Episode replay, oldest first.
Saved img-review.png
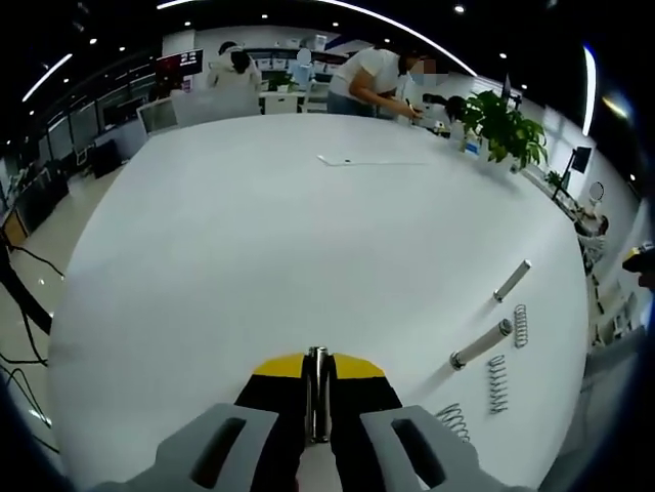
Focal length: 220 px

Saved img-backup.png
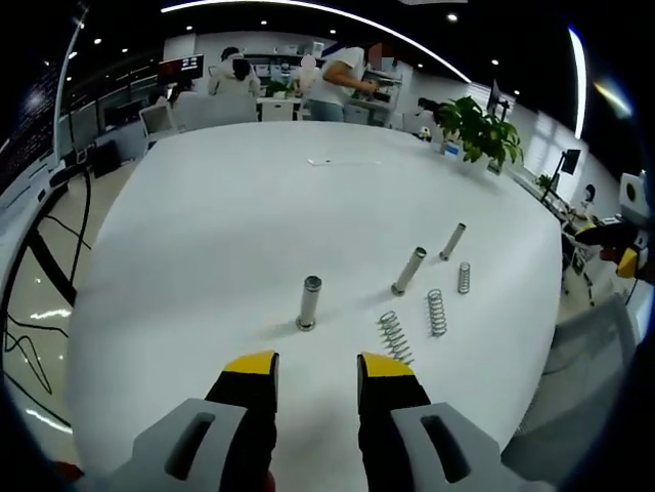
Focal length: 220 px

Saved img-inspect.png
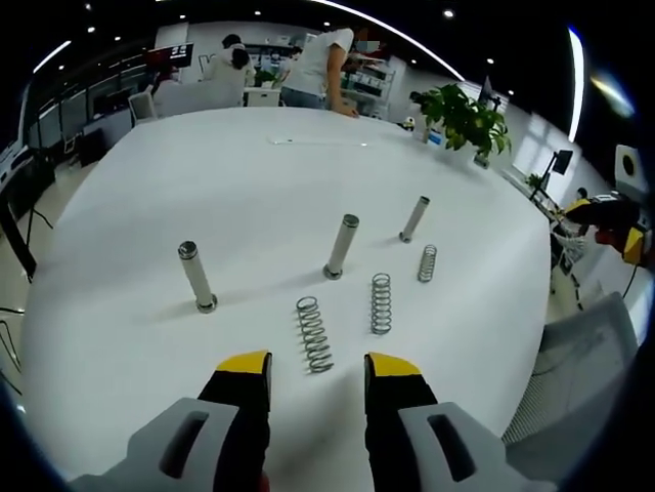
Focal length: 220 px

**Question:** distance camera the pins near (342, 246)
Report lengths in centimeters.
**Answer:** 16.0

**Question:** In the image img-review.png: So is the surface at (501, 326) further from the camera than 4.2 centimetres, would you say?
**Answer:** yes

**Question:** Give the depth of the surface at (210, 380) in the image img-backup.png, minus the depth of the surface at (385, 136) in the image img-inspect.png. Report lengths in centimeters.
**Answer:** -58.4

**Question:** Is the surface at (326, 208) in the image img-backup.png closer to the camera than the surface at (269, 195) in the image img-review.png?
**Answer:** no

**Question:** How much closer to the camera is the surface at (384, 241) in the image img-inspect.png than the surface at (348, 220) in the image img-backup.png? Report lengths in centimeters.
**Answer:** 7.1

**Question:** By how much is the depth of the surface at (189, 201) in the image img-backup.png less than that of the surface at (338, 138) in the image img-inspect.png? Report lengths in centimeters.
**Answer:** 22.5

